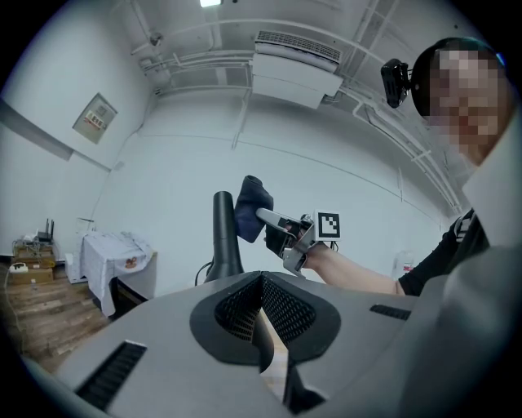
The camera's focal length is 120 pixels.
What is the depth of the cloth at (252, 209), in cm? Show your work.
Actual size: about 13.8 cm
Opposite edges: (243, 238), (262, 182)
Apparent size = sqrt((262 - 243)^2 + (238 - 182)^2) = 59 px
Distance from the camera = focal length * actual size / apparent size = 120 * 13.8 / 59 = 28.1 cm
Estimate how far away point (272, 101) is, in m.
1.49
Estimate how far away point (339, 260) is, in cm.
23.3
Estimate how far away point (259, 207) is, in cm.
28.3
